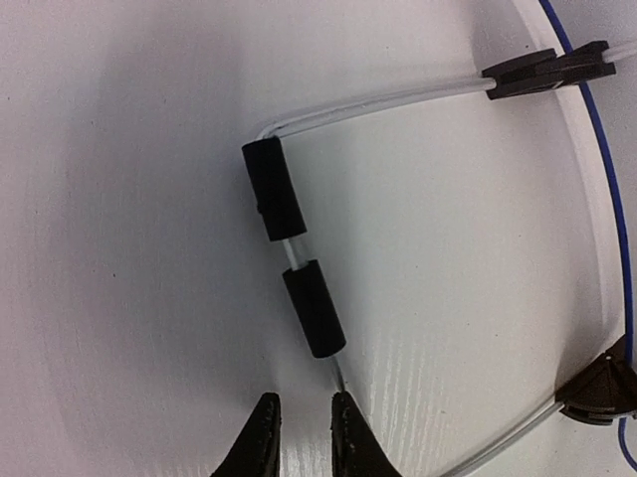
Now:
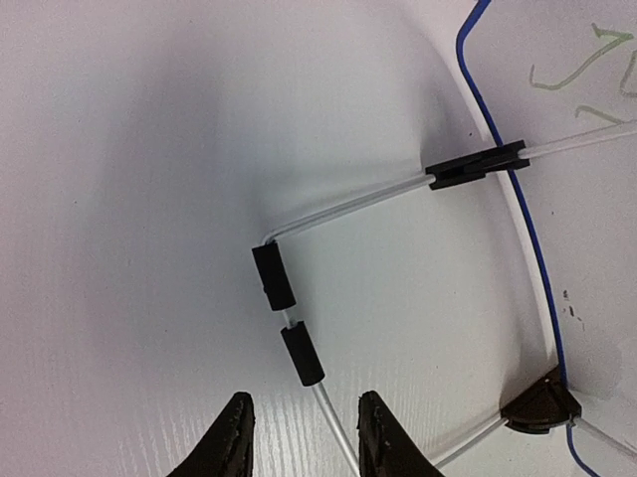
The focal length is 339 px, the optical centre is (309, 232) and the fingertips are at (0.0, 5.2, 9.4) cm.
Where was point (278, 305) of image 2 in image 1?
[278, 232]
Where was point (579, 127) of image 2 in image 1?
out of view
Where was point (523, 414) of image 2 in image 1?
[582, 400]
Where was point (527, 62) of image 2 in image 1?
out of view
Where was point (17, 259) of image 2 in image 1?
out of view
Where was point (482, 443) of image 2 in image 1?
[531, 434]
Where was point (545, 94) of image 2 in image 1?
out of view
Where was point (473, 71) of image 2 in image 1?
out of view
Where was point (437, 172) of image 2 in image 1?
[498, 75]
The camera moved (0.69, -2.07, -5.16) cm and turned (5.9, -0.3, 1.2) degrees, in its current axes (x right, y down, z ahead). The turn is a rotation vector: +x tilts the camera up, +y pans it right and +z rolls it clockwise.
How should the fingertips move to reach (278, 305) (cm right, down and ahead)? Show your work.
Match in image 1: (278, 232)
Lens distortion: small
Corrected for the turn = (278, 232) rotated by (-5.9, 0.3, -1.2) degrees = (280, 268)
Shift in y = 268 - 305 = -37 px
Pixels from centre = 268 - 232 = 36 px
Depth = (focal length * move down - pixels from centre * move ahead) / shift = (339 * (-2.07) - 36 * (-5.16)) / (-37) = (-701.73 - (-185.76)) / (-37) = -515.97 / (-37) = 13.9 cm
Right of the camera = (x - centre x) * depth / focal length = (278 - 309) * 13.9 / 339 = -1.3 cm
Down from the camera = (y - centre y) * depth / focal length = (305 - 232) * 13.9 / 339 = 3.0 cm
Offset = (right, down, depth) - fingertips = (-1.3, 3.0, 13.9) - (0.0, 5.2, 9.4) = (-1.3, -2.2, 4.5) cm
Between the fingers? no
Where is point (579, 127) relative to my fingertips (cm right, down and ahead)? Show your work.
Match in image 1: out of view, so can't triangulate
Depth ~ 10.4 cm
Right of the camera ~ 11.1 cm
Down from the camera ~ -4.3 cm
Offset = (right, down, depth) - fingertips = (11.1, -4.3, 10.4) - (0.0, 5.2, 9.4) = (11.1, -9.5, 1.0) cm
Between the fingers? no
